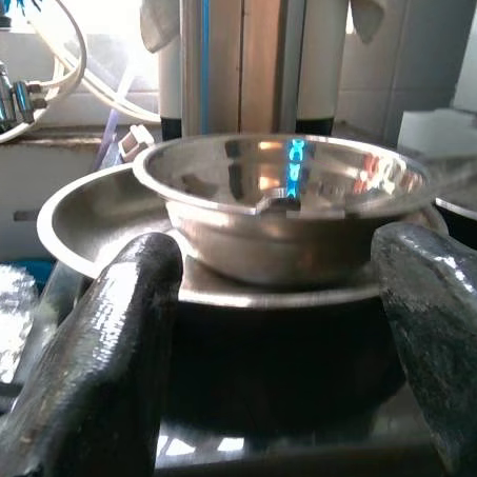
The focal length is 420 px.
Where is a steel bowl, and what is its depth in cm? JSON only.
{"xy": [258, 199], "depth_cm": 23.3}
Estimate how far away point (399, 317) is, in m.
0.083
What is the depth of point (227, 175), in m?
0.238
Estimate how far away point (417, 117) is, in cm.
52.5
